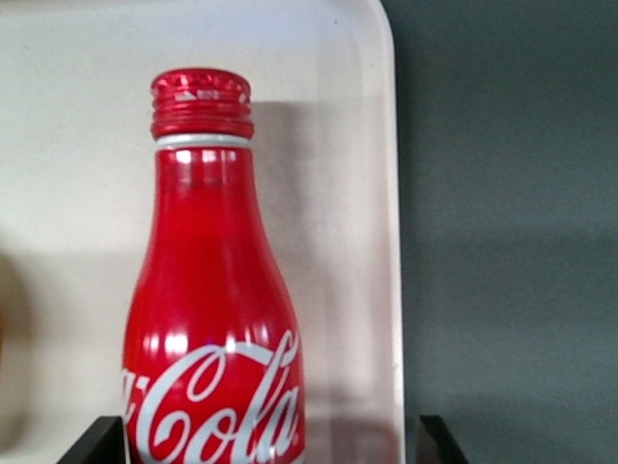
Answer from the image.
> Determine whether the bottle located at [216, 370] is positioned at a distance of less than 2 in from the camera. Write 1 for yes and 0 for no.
0
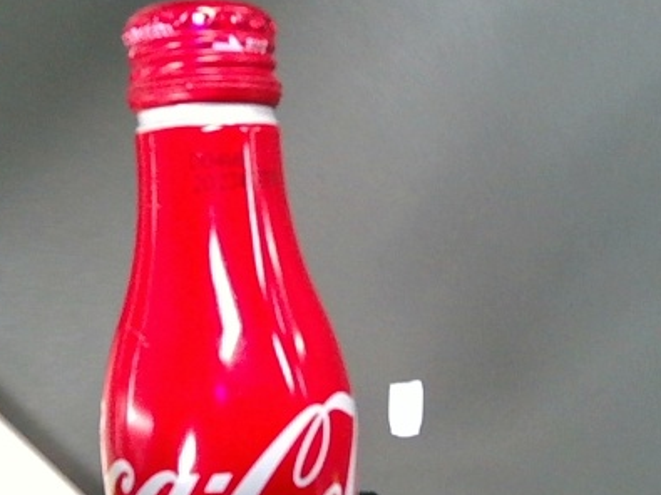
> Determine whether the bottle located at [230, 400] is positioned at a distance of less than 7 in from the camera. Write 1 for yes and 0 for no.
1
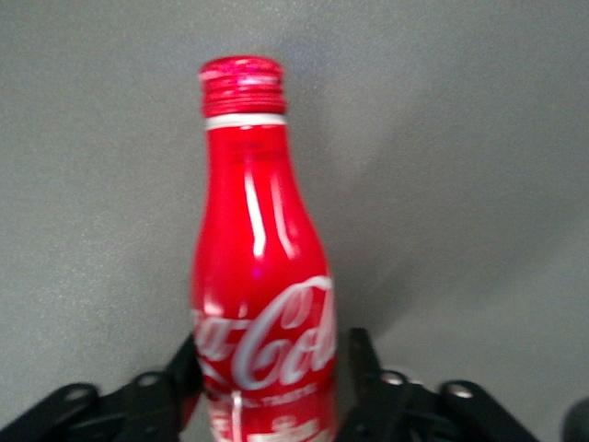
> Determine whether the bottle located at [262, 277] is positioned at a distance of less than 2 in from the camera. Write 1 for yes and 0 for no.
0
